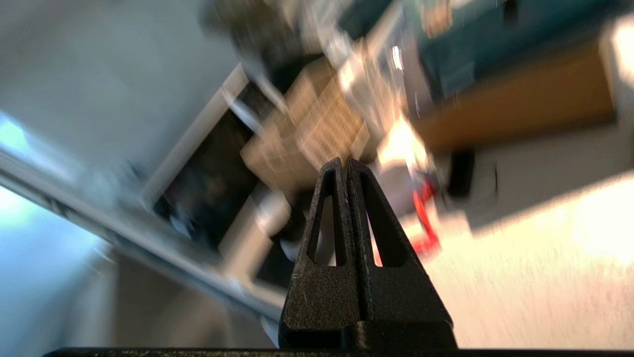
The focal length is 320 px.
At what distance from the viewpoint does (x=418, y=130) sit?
1.930 feet

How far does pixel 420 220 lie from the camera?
0.553m

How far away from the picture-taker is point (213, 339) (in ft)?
2.569
